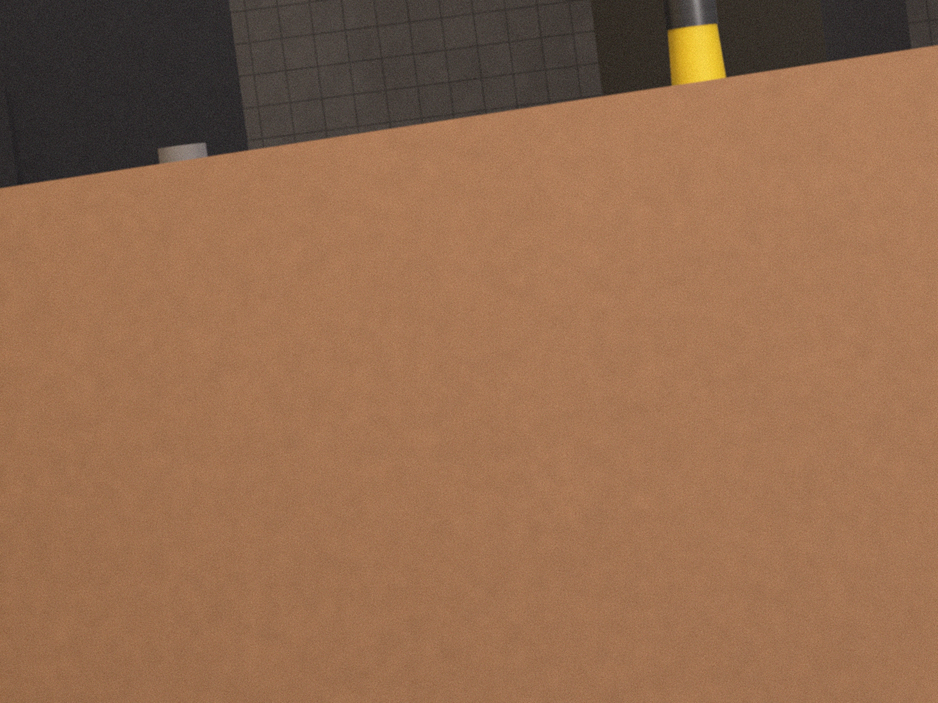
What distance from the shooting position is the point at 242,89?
4.352 meters

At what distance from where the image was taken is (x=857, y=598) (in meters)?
1.014

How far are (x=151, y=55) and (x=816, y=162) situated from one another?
115.5 cm

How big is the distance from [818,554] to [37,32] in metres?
1.112

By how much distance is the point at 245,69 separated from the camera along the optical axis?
4350 mm

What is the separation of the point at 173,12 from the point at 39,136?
18.2 cm

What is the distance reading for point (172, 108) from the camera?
2094 mm

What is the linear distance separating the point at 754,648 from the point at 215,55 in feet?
3.886

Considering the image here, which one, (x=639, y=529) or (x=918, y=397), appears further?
(x=639, y=529)

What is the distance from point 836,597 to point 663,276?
0.144 m

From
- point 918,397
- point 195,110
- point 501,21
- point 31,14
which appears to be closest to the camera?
point 918,397

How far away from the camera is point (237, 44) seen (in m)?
4.347

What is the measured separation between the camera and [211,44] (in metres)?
2.133

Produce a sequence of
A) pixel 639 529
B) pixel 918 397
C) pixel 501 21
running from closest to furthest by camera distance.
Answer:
pixel 918 397 → pixel 639 529 → pixel 501 21

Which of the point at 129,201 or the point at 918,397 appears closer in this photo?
the point at 918,397

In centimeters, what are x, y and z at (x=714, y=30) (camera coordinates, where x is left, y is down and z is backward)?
(-14.1, -18.4, -152.6)

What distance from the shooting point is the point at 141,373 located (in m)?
1.283

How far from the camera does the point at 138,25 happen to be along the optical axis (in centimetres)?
207.0

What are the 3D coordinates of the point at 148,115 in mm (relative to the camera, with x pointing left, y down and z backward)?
(250, -184, -2072)

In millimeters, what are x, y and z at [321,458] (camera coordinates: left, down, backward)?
(67, 48, -1205)

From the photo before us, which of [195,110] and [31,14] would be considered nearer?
[31,14]

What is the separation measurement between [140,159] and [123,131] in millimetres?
27

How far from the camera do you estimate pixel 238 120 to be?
215.1 centimetres
